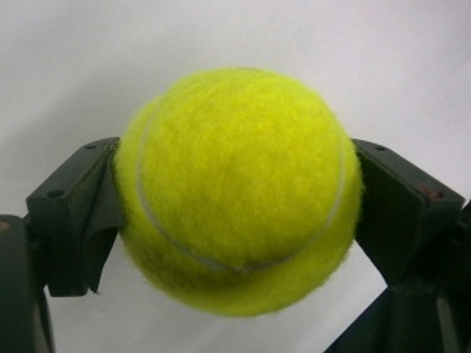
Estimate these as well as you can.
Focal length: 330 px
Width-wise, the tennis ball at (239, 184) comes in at 5 centimetres.
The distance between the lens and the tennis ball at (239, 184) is 6 centimetres.
